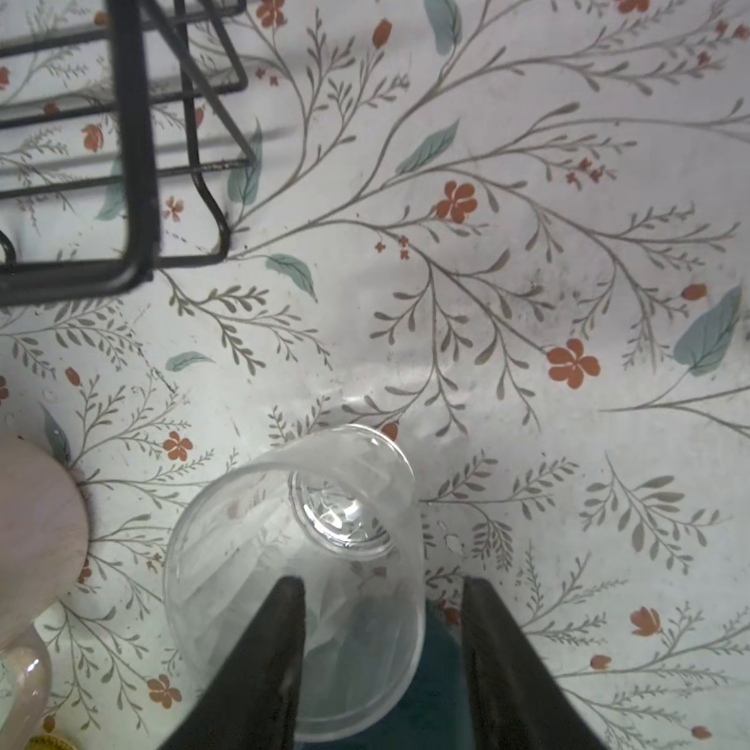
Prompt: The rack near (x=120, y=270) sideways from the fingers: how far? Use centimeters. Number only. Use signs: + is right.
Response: -4.1

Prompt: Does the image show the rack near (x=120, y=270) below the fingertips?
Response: no

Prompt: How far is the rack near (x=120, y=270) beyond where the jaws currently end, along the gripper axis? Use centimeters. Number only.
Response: 0.5

